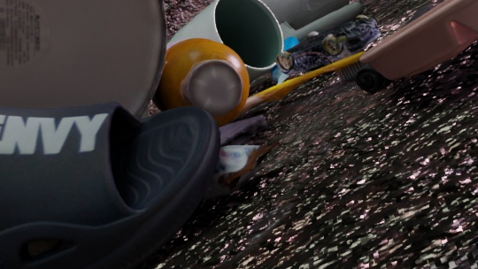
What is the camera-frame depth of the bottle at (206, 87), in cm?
61.4
